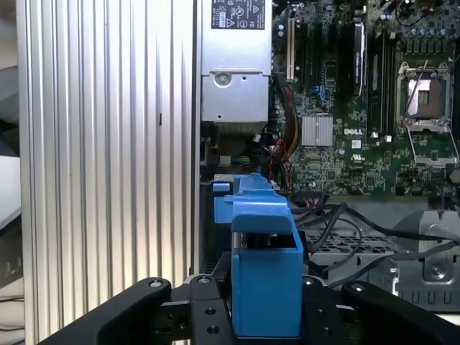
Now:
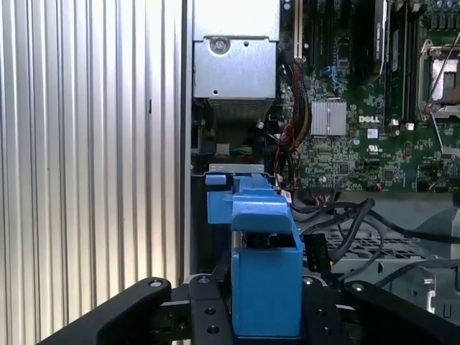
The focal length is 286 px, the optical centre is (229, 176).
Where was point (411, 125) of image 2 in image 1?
[389, 137]
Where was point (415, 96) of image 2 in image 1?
[393, 111]
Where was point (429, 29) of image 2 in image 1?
[405, 53]
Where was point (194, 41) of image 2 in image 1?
[202, 75]
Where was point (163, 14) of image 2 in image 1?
[172, 38]
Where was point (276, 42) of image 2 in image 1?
[268, 76]
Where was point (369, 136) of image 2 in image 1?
[353, 147]
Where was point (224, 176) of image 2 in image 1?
[228, 184]
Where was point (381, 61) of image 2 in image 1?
[360, 84]
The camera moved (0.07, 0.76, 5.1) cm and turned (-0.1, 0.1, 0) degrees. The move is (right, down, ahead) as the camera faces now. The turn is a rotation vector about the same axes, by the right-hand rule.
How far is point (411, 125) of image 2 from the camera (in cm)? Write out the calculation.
Same point in image 1: (389, 137)
Lens distortion: small
Without the rotation = (389, 137) rotated by (0.1, -0.1, 0) degrees = (388, 137)
Shift in x = 388 - 411 = -23 px
Pixels from centre = 388 - 229 = 159 px
Depth = (focal length * move right - pixels from centre * move ahead) / shift = (286 * 0.07 - 159 * 5.1) / (-23) = (20.02 - 810.9) / (-23) = -790.88 / (-23) = 34.4 cm
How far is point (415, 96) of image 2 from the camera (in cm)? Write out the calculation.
Same point in image 1: (393, 111)
Lens distortion: small
Without the rotation = (393, 111) rotated by (0.1, -0.1, 0) degrees = (392, 111)
Shift in x = 392 - 415 = -23 px
Pixels from centre = 392 - 229 = 163 px
Depth = (focal length * move right - pixels from centre * move ahead) / shift = (286 * 0.07 - 163 * 5.1) / (-23) = (20.02 - 831.3) / (-23) = -811.28 / (-23) = 35.3 cm
